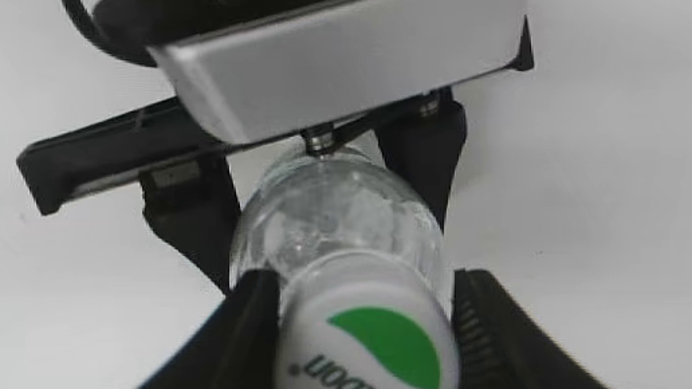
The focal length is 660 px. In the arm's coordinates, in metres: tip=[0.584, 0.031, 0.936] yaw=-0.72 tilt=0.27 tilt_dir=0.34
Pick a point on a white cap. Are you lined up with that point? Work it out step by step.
White cap: at (368, 376)
Where the gripper would land: (368, 321)
Offset right in the image: about -0.002 m
Offset up in the image: about -0.003 m
Image right, in the arm's axes = (cos(yaw), sin(yaw)) = (cos(-0.72), sin(-0.72)) = (0.752, -0.659)
Image up, in the arm's axes = (-sin(yaw), cos(yaw)) = (0.659, 0.752)
Move = offset right * image right + offset up * image up = -0.002 * (0.752, -0.659) + (-0.003) * (0.659, 0.752) = (-0.003, -0.001) m
Goal = tip + move = (0.584, 0.031) + (-0.003, -0.001) = (0.581, 0.030) m
Distance to move = sqrt((-0.003)^2 + (-0.001)^2) = 0.003 m
Lined up (within 0.02 m)? 0.003 < 0.02, so yes
